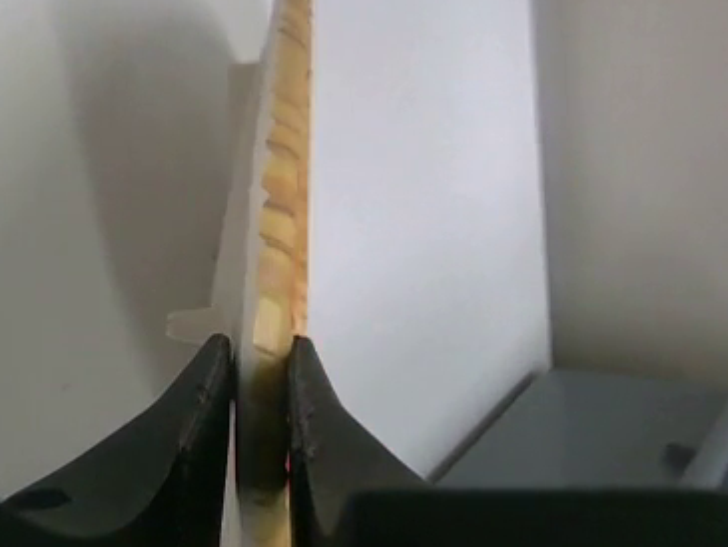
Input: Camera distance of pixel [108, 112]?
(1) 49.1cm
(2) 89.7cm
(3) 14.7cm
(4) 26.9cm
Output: 4
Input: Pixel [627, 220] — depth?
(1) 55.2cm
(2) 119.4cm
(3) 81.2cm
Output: 1
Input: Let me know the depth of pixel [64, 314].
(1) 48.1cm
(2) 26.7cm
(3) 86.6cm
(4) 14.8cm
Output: 2
